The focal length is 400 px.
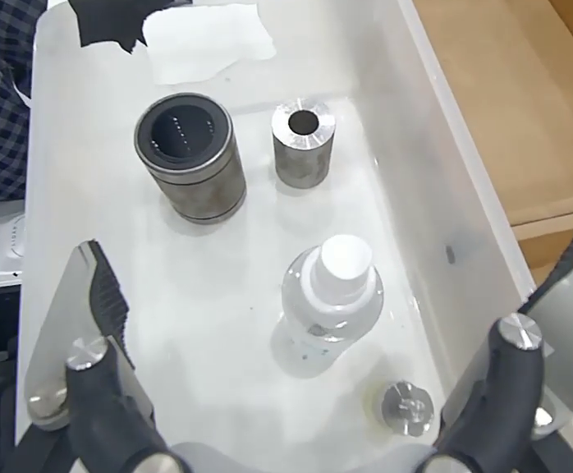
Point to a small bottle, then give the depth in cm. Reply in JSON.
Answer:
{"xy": [328, 305], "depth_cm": 12.9}

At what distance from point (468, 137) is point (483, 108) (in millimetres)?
147

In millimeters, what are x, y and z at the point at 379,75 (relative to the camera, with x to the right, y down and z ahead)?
(59, -106, 250)

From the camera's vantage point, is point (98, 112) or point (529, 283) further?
point (98, 112)

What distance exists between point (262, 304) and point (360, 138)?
13.9 centimetres

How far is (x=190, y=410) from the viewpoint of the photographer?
0.228m

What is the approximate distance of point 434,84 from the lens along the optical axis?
18.3 centimetres

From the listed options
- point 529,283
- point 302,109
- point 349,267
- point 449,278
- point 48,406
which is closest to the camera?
point 48,406

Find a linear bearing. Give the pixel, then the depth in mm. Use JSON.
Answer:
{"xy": [190, 160], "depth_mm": 203}

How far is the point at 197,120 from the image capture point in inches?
8.80

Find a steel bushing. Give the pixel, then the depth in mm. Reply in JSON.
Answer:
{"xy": [303, 145], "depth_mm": 225}

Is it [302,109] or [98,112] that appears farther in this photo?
[98,112]

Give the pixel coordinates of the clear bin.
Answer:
[456,135]

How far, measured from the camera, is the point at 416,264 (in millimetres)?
245

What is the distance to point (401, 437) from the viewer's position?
0.218m

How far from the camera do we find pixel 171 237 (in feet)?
0.865

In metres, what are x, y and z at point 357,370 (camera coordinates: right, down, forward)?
(0.040, 0.079, 0.232)

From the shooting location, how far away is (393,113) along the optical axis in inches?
9.51

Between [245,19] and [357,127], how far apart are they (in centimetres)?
11.0

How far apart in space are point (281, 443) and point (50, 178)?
177 millimetres

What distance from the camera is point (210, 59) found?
24.6cm

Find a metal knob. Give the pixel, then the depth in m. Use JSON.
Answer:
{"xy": [409, 408], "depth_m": 0.206}
